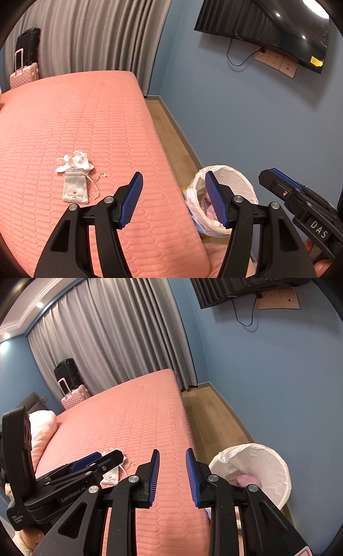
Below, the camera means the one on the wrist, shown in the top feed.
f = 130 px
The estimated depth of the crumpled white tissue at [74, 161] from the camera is 0.284 m.
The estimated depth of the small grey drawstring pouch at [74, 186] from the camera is 0.254 m.
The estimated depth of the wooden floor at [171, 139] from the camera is 1.290 m.
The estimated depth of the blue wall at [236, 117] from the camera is 0.713 m.
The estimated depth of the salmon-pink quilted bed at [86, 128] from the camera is 0.417 m.
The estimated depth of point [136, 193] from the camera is 0.095 m.
